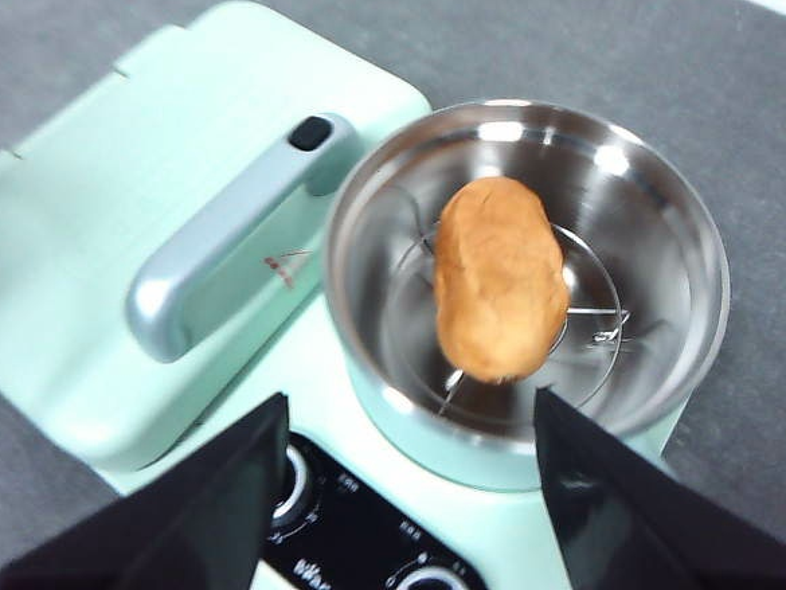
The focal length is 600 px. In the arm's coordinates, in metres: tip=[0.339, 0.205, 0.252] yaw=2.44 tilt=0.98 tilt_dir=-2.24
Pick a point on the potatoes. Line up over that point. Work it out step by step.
Potatoes: pixel (500, 277)
Spot straight below the gripper: (428, 556)
Offset right in the image ≈ 0.030 m
Offset up in the image ≈ 0.083 m
Image right, in the arm's axes = (cos(yaw), sin(yaw)) = (cos(2.44), sin(2.44)) = (-0.764, 0.645)
Image up, in the arm's axes = (-sin(yaw), cos(yaw)) = (-0.645, -0.764)
Move = offset right × image right + offset up × image up = 0.030 × (-0.764, 0.645) + 0.083 × (-0.645, -0.764) = (-0.076, -0.044) m
New position = tip + move = (0.339, 0.205) + (-0.076, -0.044) = (0.263, 0.161) m
Distance to move = √((-0.076)² + (-0.044)²) = 0.088 m
Lined up already (within 0.02 m)? 0.088 ≥ 0.02, so no
